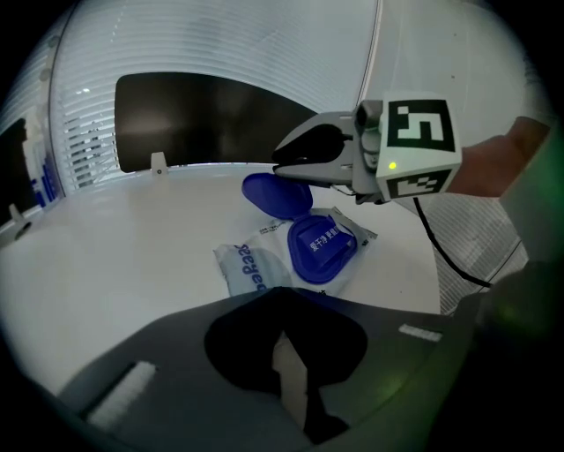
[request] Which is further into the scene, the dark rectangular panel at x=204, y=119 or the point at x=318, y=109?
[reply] Depth comparison of the dark rectangular panel at x=204, y=119 and the point at x=318, y=109: the farther is the point at x=318, y=109.
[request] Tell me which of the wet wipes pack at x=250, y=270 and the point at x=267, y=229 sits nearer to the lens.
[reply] Of the wet wipes pack at x=250, y=270 and the point at x=267, y=229, the camera is closer to the wet wipes pack at x=250, y=270.
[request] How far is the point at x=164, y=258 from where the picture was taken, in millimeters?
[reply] The distance between the lens and the point at x=164, y=258 is 108 mm.
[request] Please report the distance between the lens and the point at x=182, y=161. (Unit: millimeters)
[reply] The point at x=182, y=161 sits 290 mm from the camera.
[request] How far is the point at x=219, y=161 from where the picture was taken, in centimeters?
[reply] Relative to the camera, the point at x=219, y=161 sits at a depth of 36 cm.
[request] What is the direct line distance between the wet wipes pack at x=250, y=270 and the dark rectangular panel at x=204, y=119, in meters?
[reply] The dark rectangular panel at x=204, y=119 lies at a distance from the wet wipes pack at x=250, y=270 of about 0.38 m.
